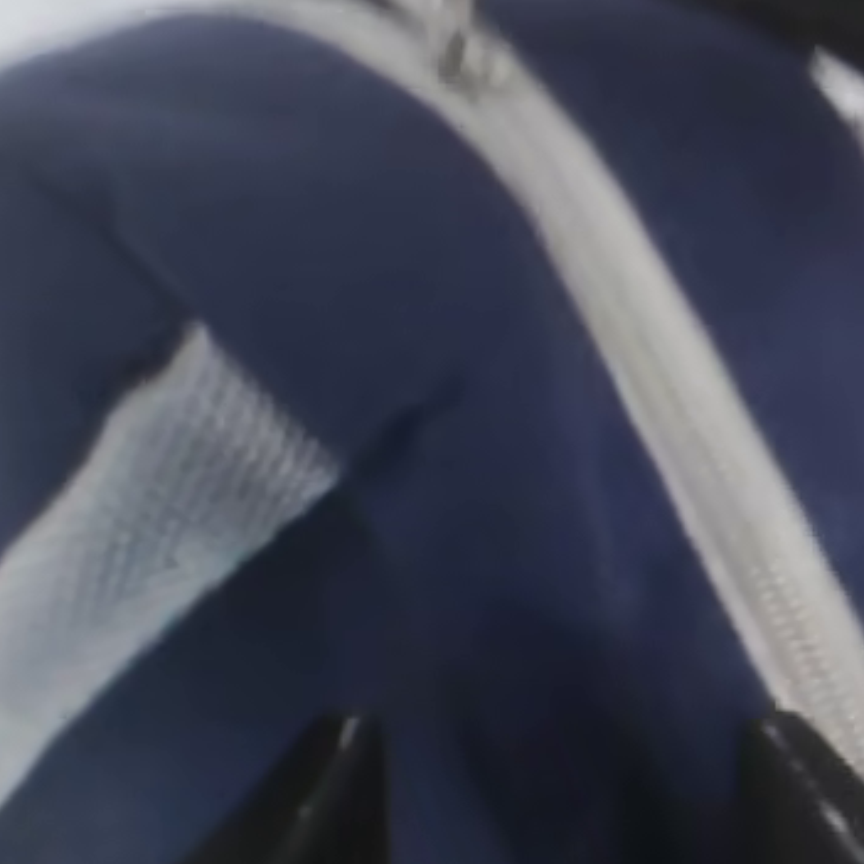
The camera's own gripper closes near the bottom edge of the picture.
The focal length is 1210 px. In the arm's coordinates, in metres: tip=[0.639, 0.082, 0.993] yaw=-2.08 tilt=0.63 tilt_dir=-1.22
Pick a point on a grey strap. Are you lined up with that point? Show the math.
Grey strap: at (72, 596)
Going straight down, the gripper lands at: (566, 839)
Gap right in the image ≈ -0.045 m
Gap up in the image ≈ 0.024 m
Image right, in the arm's axes = (cos(yaw), sin(yaw)) = (cos(-2.08), sin(-2.08)) = (-0.487, -0.873)
Image up, in the arm's axes = (-sin(yaw), cos(yaw)) = (0.873, -0.487)
Move = gap right × image right + gap up × image up = -0.045 × (-0.487, -0.873) + 0.024 × (0.873, -0.487) = (0.043, 0.028) m
Goal = tip + move = (0.639, 0.082) + (0.043, 0.028) = (0.682, 0.110) m
Length of the move = √(0.043² + 0.028²) = 0.051 m
Lined up (within 0.02 m)? 0.051 ≥ 0.02, so no
